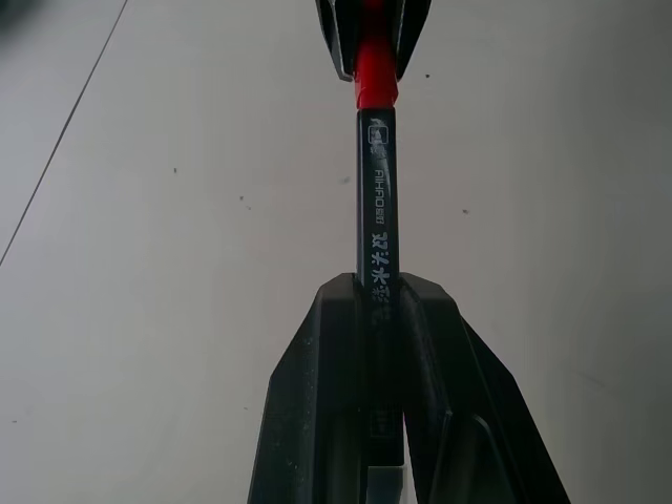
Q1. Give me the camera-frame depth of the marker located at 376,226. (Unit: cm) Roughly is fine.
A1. About 9 centimetres

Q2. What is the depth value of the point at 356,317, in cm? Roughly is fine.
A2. About 7 centimetres

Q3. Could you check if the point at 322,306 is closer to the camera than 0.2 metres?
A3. Yes

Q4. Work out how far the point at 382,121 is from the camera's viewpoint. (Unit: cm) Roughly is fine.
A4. About 10 centimetres

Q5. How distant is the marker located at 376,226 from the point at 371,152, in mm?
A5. About 18 millimetres

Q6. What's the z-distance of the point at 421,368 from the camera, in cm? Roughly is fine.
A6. About 7 centimetres

